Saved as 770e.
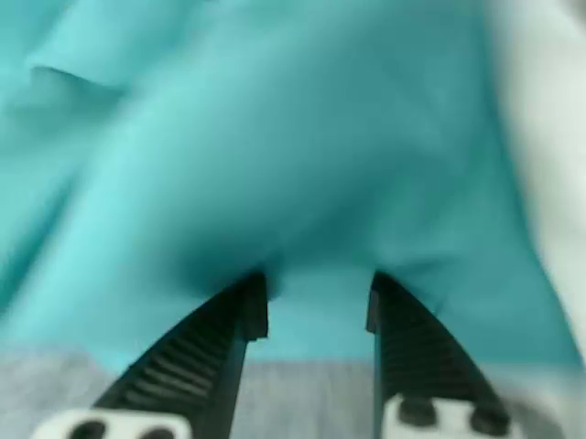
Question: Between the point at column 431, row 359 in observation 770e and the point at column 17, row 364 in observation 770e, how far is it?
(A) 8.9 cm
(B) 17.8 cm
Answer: B

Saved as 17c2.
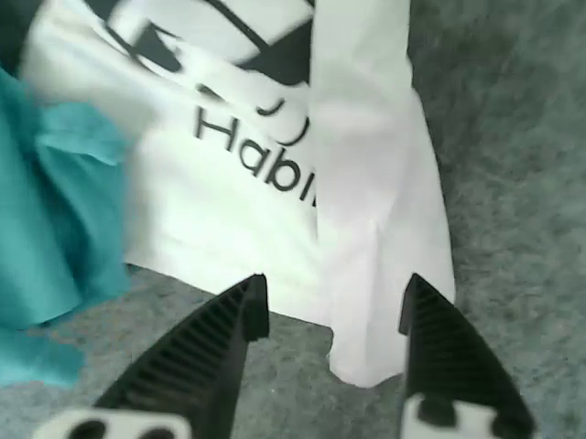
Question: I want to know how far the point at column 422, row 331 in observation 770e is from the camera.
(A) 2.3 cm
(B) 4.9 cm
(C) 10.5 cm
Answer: C

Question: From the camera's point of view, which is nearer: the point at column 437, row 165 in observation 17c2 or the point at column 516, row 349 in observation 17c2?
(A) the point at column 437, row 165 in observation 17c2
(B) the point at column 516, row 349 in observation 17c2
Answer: A

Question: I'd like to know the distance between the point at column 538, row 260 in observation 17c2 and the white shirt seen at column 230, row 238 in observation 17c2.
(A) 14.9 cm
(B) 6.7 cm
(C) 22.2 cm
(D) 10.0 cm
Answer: A

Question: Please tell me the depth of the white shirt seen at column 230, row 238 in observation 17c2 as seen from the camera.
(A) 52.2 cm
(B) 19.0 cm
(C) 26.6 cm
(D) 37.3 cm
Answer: B

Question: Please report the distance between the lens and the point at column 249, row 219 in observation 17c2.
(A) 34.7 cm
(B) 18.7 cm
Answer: B

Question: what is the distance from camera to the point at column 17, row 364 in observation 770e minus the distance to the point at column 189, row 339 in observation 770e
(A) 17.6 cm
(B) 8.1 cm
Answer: B

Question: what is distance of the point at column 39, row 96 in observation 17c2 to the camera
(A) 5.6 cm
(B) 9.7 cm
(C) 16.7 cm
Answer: C

